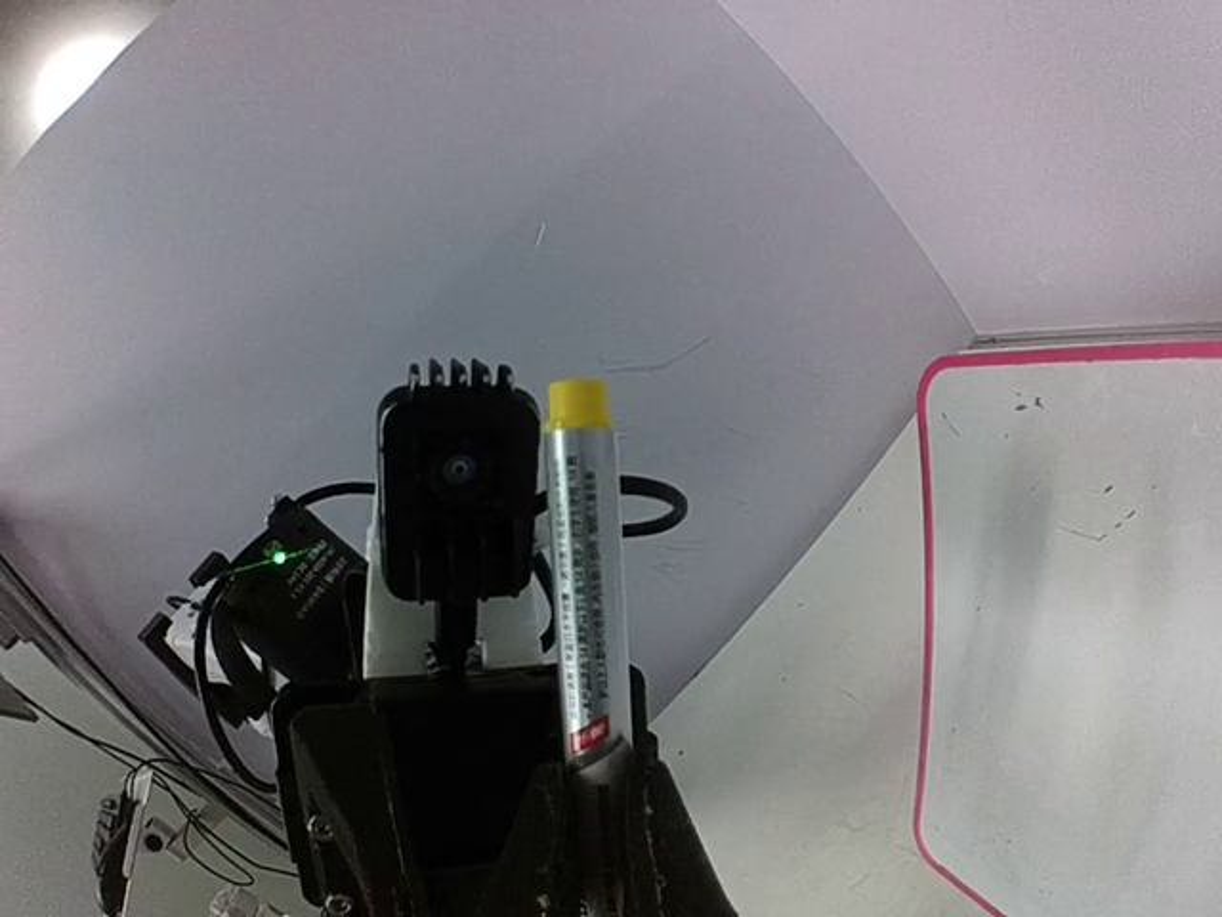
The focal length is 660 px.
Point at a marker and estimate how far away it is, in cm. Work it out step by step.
Position in the image: (583, 463)
Edge pixels: (559, 650), (627, 646)
Apparent size = sqrt((627 - 559)**2 + (650 - 646)**2) = 68 px
Physical size ~ 1.0 cm
Distance = focal length * physical size / apparent size = 660 * 1.0 / 68 = 9.7 cm
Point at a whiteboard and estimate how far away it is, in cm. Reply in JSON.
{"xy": [1072, 774], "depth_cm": 21.6}
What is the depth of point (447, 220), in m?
0.623
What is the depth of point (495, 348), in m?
0.648
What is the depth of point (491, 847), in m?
0.146
